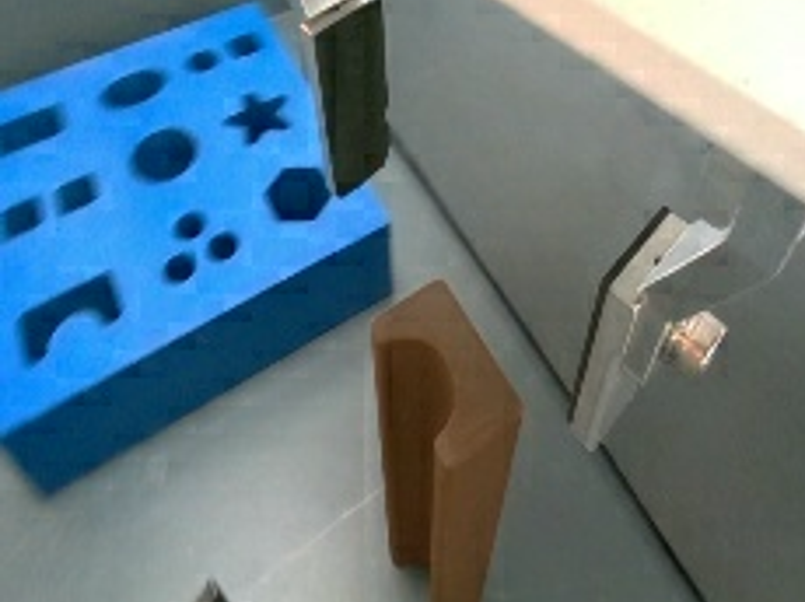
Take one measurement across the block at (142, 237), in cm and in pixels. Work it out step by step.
True size ~ 23.2 cm
Endpoints: (50, 78), (229, 387)
Size in the image = sqrt((229 - 50)**2 + (387 - 78)**2) = 357 px
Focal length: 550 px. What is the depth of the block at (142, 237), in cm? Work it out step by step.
Depth = focal length * true size / size in the image = 550 * 23.2 / 357 = 35.7 cm
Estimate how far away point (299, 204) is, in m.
0.376
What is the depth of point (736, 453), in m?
0.280
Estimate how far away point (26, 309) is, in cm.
30.2
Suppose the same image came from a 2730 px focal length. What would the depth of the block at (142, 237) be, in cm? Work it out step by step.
Depth = focal length * true size / size in the image = 2730 * 23.2 / 357 = 177.4 cm
